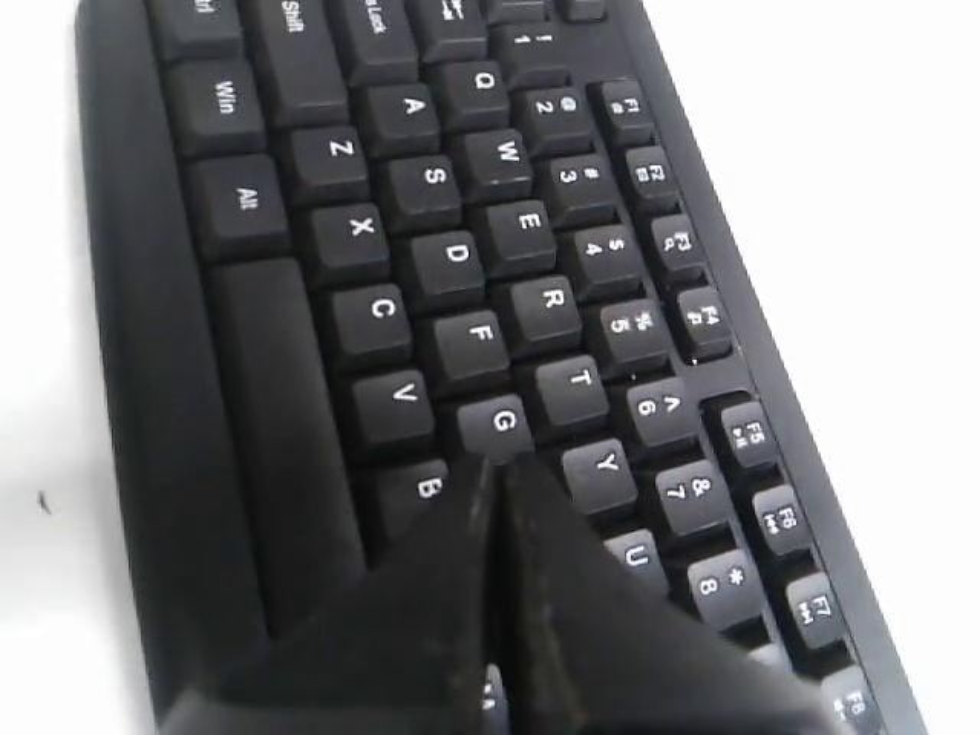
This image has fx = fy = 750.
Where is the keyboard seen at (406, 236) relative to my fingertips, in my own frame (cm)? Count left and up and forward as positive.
(1.9, 3.6, 6.2)
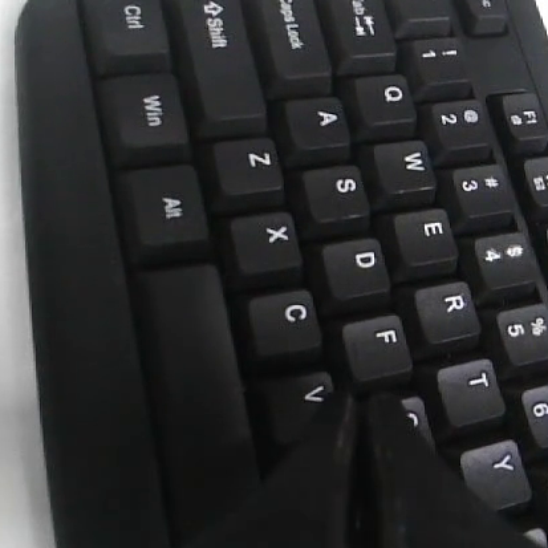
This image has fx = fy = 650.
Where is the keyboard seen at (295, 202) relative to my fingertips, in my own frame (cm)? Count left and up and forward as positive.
(1.4, 3.9, 5.1)
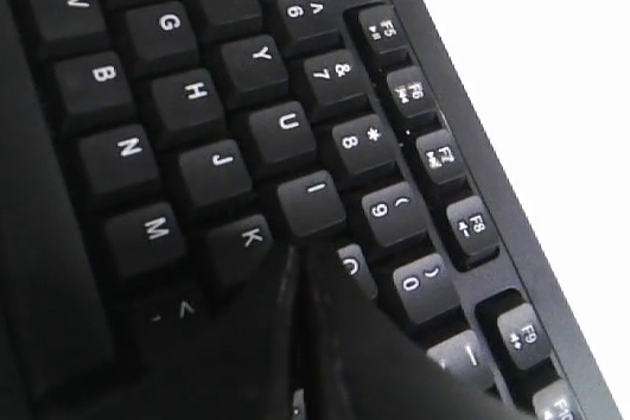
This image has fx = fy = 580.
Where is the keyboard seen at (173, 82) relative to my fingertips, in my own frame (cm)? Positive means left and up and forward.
(3.0, 4.0, 3.6)
